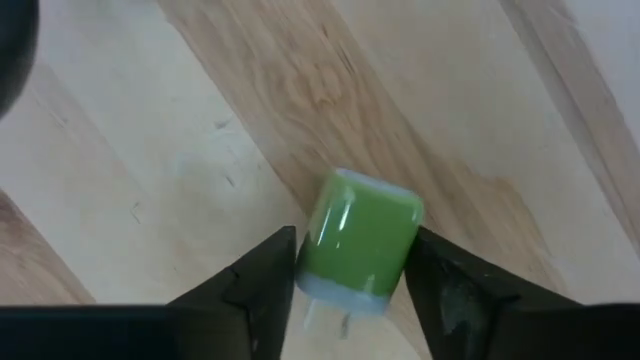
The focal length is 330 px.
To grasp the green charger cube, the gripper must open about 1.1 inches.
